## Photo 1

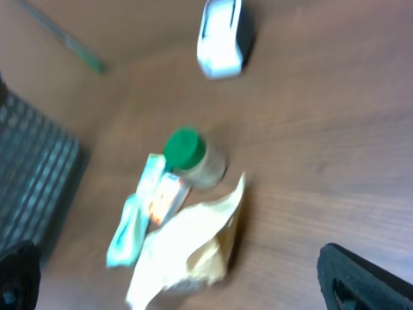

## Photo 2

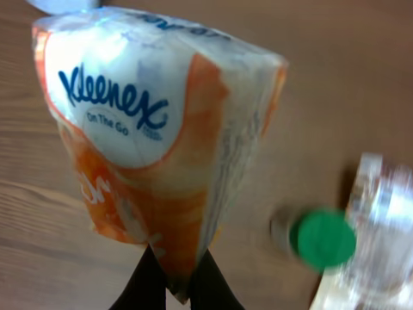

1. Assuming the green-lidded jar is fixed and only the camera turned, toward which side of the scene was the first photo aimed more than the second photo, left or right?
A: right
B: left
A: right
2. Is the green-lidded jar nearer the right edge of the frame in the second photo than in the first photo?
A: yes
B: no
A: yes
